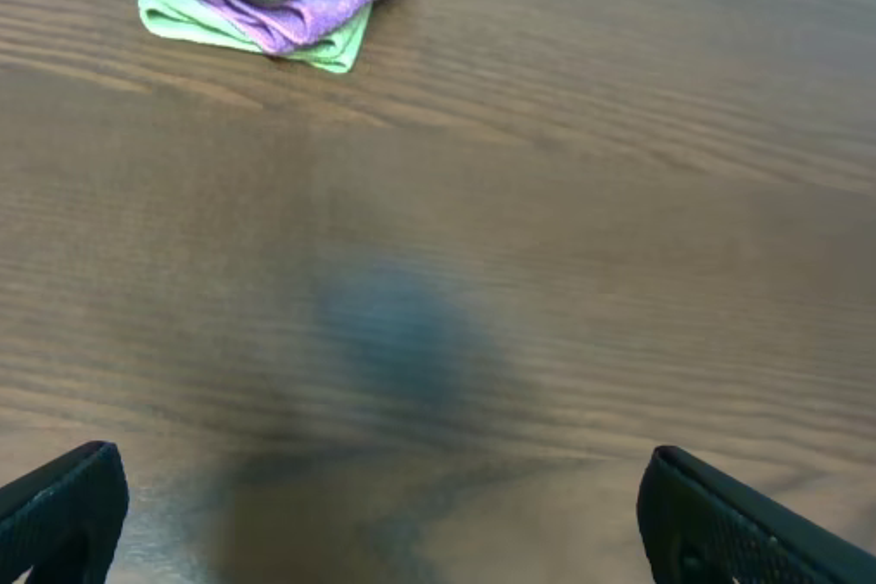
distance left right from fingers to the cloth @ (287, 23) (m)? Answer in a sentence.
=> The horizontal offset in the image from the tool tip to the cloth @ (287, 23) is 0.047 meters left.
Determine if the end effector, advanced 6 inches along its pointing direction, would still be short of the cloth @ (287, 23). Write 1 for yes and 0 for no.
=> 1
